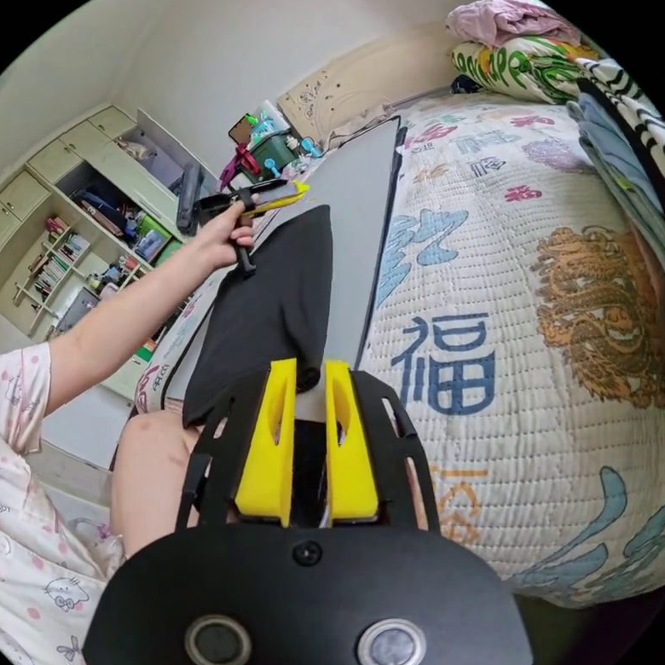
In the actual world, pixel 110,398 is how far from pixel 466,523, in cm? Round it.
405
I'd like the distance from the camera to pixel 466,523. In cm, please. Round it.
13
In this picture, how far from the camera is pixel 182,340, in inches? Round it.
32
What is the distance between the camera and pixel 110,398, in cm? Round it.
238
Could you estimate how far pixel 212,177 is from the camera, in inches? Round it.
112
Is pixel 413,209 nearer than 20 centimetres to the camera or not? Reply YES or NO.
NO
